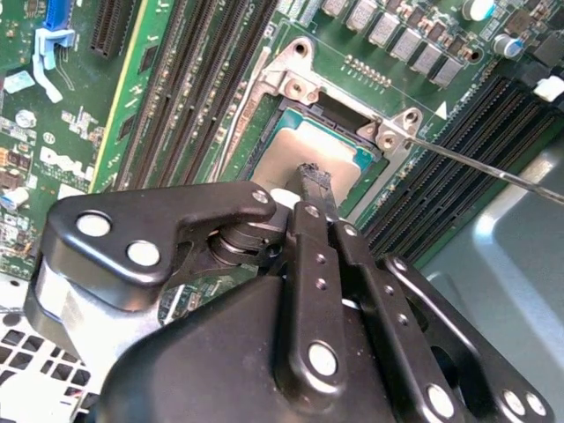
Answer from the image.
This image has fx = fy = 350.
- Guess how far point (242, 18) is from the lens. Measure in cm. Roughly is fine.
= 13
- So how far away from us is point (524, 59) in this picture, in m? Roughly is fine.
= 0.13
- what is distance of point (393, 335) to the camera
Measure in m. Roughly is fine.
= 0.08
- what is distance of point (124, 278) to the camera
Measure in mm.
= 63
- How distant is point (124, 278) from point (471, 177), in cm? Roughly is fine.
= 16
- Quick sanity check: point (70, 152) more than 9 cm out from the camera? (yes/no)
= yes
